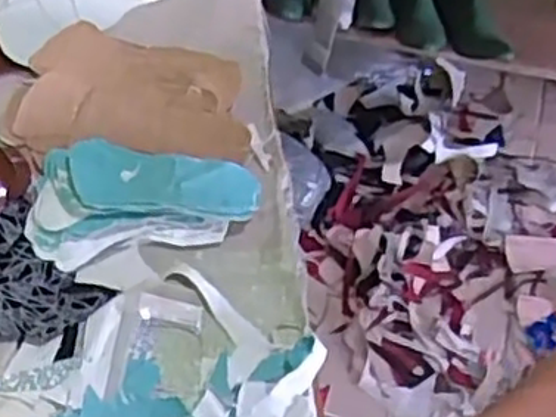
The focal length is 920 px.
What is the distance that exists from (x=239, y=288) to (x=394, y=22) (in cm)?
98.0

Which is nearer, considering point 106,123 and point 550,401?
point 550,401

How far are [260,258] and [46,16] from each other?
1.136 ft

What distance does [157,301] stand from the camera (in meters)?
0.775

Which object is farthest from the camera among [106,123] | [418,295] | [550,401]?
[418,295]

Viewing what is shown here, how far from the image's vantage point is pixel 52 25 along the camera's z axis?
92.9 centimetres

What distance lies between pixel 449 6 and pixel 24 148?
3.423 feet

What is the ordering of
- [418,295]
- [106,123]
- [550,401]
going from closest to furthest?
[550,401]
[106,123]
[418,295]

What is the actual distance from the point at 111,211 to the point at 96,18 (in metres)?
0.266

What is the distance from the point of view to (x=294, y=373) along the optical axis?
737 millimetres

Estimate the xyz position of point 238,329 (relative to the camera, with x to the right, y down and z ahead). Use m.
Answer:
(-0.034, 0.102, 0.770)

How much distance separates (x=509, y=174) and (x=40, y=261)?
1246 millimetres

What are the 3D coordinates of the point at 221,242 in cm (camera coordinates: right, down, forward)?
(-5.1, 3.0, 81.9)

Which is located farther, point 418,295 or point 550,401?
point 418,295

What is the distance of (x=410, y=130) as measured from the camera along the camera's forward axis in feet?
5.892

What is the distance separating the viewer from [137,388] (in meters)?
0.729

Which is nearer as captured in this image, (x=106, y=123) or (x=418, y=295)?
(x=106, y=123)

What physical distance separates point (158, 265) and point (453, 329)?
95.7 centimetres

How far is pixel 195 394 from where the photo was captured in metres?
0.732

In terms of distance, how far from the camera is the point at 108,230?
788 millimetres

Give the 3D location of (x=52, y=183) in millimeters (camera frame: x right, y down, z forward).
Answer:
(-200, -22, 797)

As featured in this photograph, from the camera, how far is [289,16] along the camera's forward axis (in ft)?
5.421

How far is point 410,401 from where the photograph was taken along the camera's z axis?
1577 mm
